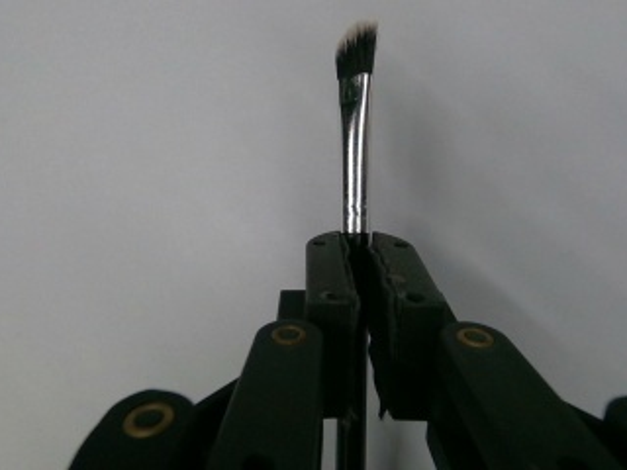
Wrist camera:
Please give distance of the point at 588,26 from the brush at 353,126.
1) 11.3 cm 2) 6.2 cm
1

Determine whether the point at 588,26 is positioned at a distance of less than 8 cm from the camera.
1) Yes 2) No
2

quick check: the brush at 353,126 or the point at 196,136 closer to cam?
1) the brush at 353,126 2) the point at 196,136
1

